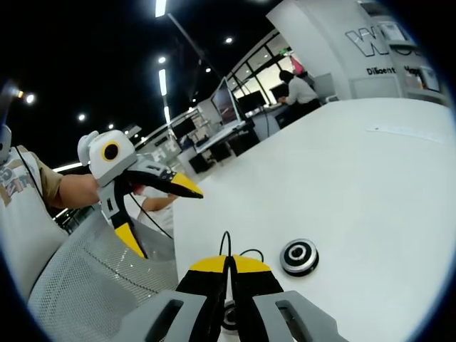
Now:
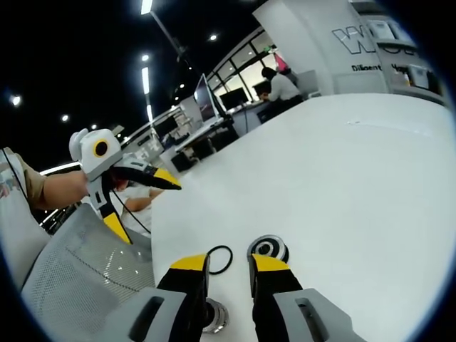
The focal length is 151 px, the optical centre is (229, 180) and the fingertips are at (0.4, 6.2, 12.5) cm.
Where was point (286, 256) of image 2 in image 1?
[316, 261]
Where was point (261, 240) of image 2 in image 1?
[294, 243]
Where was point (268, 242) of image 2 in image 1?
[301, 246]
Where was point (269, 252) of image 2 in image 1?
[301, 255]
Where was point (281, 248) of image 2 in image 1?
[312, 252]
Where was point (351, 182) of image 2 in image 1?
[373, 189]
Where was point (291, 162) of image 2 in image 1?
[316, 168]
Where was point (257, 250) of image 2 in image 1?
[290, 253]
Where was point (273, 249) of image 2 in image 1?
[305, 253]
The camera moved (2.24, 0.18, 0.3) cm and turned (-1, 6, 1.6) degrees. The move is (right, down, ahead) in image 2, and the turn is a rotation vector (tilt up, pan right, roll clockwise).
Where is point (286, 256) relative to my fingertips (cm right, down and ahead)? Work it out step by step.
Same point in image 1: (316, 261)
Lens distortion: too large to triangulate
Depth ≈ 13.4 cm
Right of the camera ≈ 5.9 cm
Down from the camera ≈ 7.9 cm
From the fingertips = (right, down, depth) − fingertips = (5.9, 7.9, 13.4) − (0.4, 6.2, 12.5) = (5.5, 1.7, 0.9) cm
Between the fingers? no
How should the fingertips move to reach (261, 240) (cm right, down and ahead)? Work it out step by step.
Same point in image 1: (294, 243)
Lens distortion: too large to triangulate
Depth ≈ 15.4 cm
Right of the camera ≈ 3.5 cm
Down from the camera ≈ 6.5 cm
From the fingertips = (right, down, depth) − fingertips = (3.5, 6.5, 15.4) − (0.4, 6.2, 12.5) = (3.1, 0.3, 2.9) cm
Between the fingers? no
